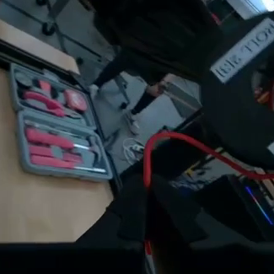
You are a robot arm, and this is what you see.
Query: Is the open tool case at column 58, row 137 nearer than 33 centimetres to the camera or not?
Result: no
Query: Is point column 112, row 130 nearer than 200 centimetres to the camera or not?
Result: no
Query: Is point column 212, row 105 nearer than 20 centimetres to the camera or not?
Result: yes
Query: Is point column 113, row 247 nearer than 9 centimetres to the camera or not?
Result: yes
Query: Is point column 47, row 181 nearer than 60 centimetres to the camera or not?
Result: yes
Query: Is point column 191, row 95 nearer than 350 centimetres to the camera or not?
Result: no
